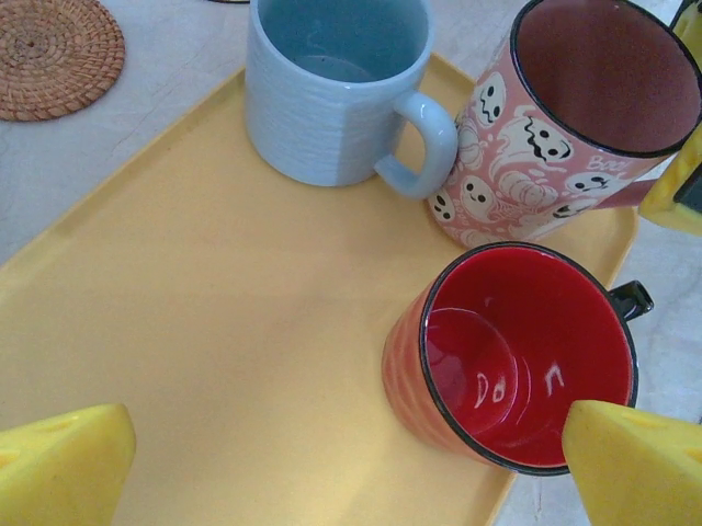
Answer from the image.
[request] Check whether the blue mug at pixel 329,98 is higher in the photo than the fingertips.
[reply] yes
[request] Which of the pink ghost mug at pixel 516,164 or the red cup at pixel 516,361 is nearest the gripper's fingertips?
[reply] the pink ghost mug
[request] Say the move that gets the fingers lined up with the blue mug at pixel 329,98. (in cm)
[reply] 0.7 cm to the left / 5.5 cm up
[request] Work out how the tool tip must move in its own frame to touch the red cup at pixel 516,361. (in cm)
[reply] 9.4 cm to the right / 7.9 cm down / 12.0 cm forward
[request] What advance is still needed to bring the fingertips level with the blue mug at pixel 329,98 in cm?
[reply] 14.1 cm
